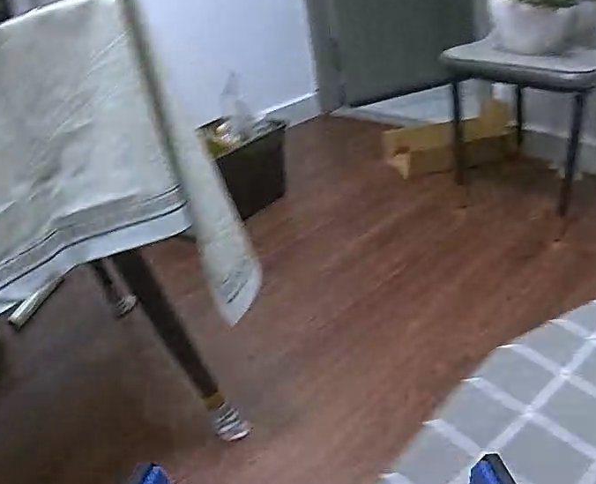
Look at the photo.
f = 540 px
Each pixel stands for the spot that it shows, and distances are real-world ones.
The spot at pixel x=515, y=155 and the spot at pixel x=311, y=277 are 3 feet apart.
In this image, the spot at pixel x=515, y=155 is behind the spot at pixel x=226, y=324 by roughly 2 feet.
From the viewpoint of this photo, the spot at pixel x=495, y=195 is 5 feet away.
The scene depth at the spot at pixel x=311, y=277 is 4 feet.
From the lens, the spot at pixel x=450, y=18 is about 8 feet away.
The estimated depth of the spot at pixel x=471, y=344 from the camera is 3 feet.
The distance between the lens and the spot at pixel x=302, y=245 is 5 feet.
